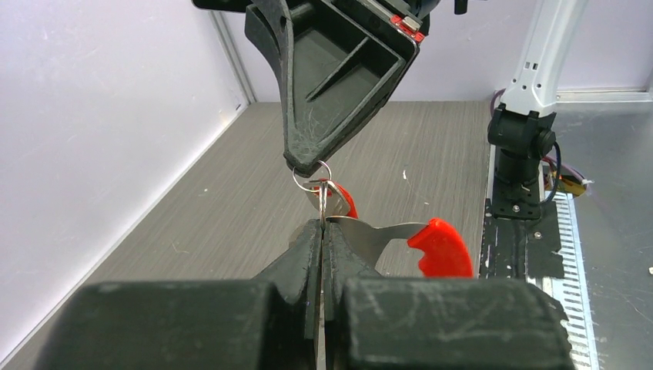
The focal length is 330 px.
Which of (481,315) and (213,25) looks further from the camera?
(213,25)

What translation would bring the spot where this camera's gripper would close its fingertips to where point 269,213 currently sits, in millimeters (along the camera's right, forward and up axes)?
(-112, 527, -35)

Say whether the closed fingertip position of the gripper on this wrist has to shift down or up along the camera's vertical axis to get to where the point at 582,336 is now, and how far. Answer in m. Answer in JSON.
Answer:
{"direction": "down", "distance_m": 0.160}

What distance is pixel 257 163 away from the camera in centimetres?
82.1

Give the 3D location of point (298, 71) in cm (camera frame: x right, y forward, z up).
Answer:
(-1.4, 16.8, 5.8)

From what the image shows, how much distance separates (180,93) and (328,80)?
2.680 feet

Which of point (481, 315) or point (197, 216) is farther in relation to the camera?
point (197, 216)

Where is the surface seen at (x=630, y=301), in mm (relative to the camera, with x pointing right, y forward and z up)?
(377, 408, -141)

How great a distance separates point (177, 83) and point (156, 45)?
98 mm

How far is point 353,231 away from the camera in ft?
0.51

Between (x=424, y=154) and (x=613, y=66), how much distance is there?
42.7 cm

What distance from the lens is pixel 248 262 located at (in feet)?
1.96

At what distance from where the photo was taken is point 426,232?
157 millimetres

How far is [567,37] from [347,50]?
0.41 meters

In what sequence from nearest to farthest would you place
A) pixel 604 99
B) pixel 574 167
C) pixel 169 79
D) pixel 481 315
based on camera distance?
pixel 481 315 → pixel 574 167 → pixel 604 99 → pixel 169 79

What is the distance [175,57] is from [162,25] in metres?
0.07

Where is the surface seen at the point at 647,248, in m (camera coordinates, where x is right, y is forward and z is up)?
(0.438, 0.450, -0.084)

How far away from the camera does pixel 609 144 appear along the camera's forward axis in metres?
0.60

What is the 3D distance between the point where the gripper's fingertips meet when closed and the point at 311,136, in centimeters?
4.2

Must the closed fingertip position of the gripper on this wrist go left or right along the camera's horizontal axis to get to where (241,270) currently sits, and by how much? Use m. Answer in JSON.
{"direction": "left", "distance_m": 0.146}

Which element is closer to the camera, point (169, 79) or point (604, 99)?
point (604, 99)

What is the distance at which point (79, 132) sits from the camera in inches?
25.89

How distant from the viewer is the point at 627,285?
421mm

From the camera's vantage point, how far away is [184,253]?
0.65 meters

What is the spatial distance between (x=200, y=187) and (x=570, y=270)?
0.73 meters

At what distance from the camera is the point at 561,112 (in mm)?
694

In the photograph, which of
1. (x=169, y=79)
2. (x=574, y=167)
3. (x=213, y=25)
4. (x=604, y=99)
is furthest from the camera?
(x=213, y=25)
